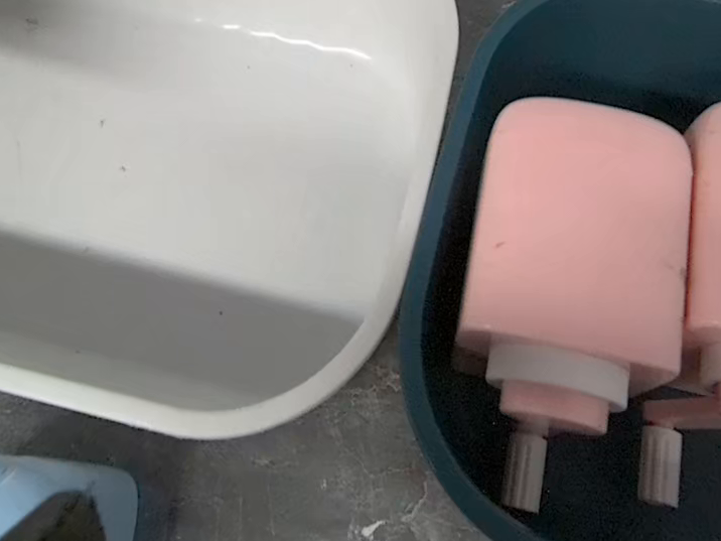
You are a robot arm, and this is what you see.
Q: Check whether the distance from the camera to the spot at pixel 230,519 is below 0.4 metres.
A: yep
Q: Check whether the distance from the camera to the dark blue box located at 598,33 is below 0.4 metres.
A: yep
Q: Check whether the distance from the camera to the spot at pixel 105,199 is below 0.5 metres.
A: yep
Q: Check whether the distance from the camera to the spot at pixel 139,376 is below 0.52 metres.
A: yep
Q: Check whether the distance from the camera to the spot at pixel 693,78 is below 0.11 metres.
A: nope
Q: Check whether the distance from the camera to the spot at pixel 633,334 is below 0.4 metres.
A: yep
